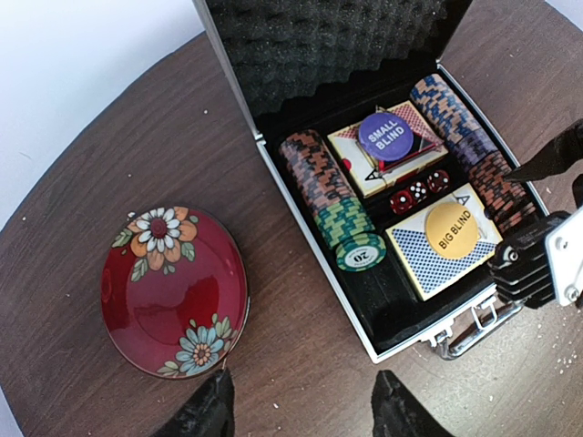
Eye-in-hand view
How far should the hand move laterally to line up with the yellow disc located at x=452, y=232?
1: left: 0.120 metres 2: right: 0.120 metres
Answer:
2
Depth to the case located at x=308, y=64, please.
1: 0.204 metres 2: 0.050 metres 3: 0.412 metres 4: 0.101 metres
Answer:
1
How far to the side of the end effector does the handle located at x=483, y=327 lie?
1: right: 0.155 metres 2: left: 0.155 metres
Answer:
1
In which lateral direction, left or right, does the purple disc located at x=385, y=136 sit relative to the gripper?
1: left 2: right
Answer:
2
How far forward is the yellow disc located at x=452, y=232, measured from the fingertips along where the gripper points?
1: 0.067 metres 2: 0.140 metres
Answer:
2
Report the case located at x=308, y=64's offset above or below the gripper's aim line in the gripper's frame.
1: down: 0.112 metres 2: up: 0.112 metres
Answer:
2
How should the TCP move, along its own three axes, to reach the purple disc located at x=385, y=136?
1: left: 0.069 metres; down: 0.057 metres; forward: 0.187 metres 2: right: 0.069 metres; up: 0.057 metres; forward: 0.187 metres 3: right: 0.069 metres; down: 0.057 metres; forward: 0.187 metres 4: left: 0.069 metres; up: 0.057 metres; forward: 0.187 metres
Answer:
2
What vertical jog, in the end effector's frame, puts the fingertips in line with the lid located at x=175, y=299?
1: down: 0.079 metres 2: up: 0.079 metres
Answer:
1
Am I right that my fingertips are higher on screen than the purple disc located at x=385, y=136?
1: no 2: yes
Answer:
1
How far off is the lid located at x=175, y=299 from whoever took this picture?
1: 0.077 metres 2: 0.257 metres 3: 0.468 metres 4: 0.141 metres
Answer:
2
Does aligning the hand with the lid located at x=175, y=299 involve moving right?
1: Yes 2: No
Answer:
2
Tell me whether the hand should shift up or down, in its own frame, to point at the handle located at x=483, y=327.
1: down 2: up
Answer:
1
